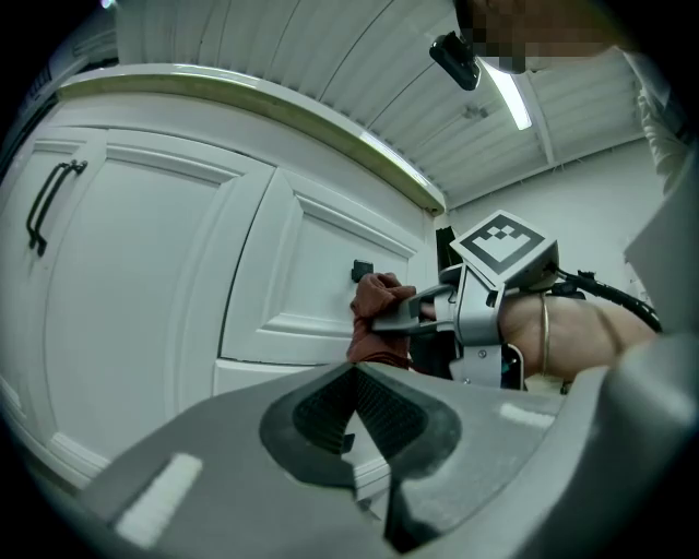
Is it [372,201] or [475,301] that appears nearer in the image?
[475,301]

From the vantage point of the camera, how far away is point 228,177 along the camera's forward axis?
0.477 ft

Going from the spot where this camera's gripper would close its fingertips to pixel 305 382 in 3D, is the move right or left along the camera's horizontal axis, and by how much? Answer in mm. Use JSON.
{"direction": "left", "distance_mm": 31}

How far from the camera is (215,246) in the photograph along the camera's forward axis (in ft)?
0.440

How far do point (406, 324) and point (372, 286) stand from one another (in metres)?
0.049

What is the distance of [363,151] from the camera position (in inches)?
9.42

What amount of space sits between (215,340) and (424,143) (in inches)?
107.17

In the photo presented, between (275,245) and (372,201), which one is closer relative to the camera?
(275,245)

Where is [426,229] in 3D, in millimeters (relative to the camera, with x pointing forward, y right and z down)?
(340, 170, -111)

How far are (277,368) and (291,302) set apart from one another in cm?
7.0

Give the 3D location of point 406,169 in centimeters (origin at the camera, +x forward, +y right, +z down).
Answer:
(27.7, 11.0, -21.5)

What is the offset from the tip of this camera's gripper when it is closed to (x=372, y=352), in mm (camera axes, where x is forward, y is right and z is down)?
(42, 14, 18)

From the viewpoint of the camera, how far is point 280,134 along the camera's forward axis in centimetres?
18.6

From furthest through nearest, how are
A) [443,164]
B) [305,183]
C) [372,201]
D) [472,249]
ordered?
[443,164], [372,201], [305,183], [472,249]

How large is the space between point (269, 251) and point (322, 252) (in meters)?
0.065

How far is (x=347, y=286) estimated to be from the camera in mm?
216

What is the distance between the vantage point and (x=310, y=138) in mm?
214

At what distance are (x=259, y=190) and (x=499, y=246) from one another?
24.7 cm

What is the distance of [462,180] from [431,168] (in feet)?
1.880

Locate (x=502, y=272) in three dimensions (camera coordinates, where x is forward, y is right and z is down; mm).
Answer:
(94, 110, -5)

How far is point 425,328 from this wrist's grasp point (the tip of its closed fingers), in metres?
0.065

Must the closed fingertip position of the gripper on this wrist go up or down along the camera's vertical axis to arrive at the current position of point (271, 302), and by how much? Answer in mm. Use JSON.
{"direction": "up", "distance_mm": 29}

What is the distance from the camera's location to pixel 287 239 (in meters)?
0.177

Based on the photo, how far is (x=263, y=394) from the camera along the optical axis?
6.1 cm

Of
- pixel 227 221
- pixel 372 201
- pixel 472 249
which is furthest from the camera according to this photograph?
pixel 372 201

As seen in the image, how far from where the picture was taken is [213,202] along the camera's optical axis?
0.450ft

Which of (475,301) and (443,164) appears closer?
(475,301)
